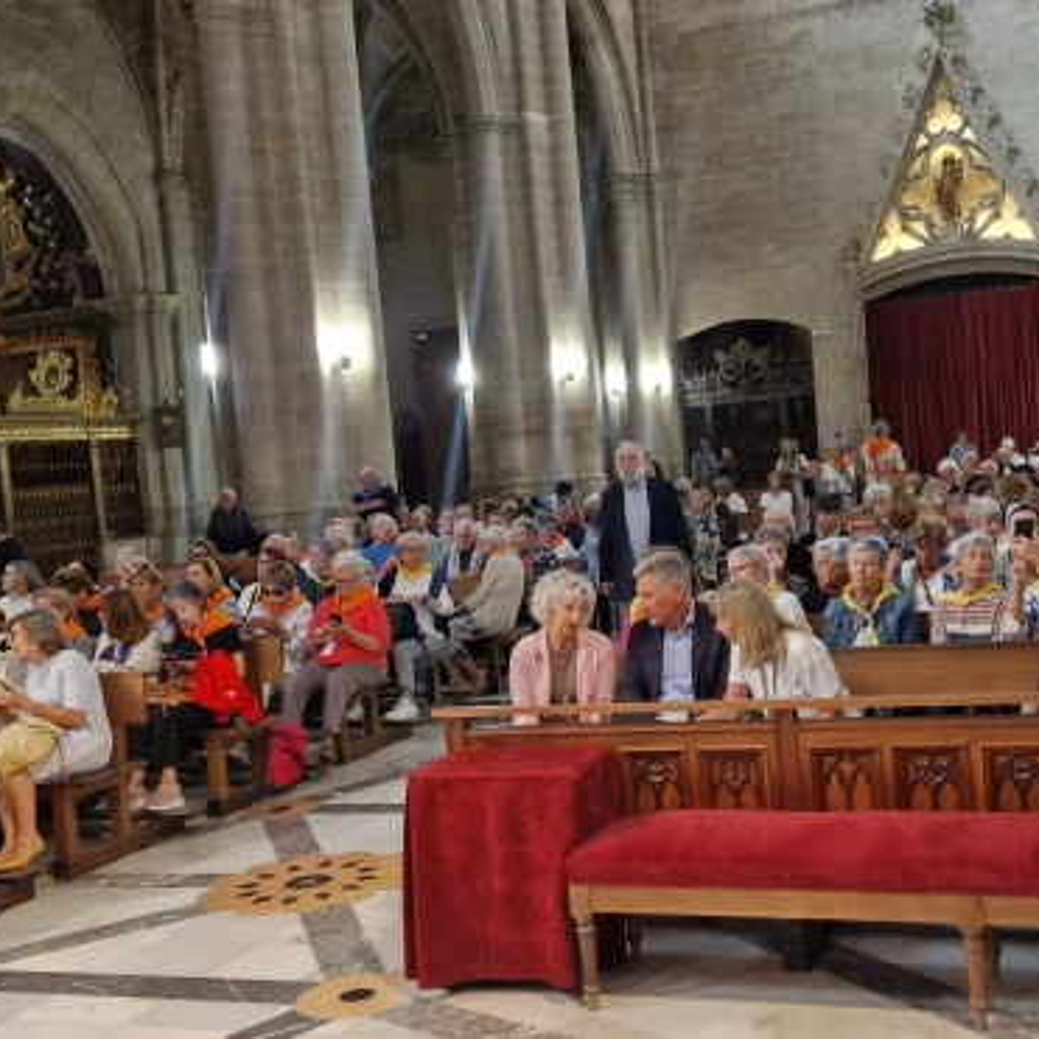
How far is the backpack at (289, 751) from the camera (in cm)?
753.5
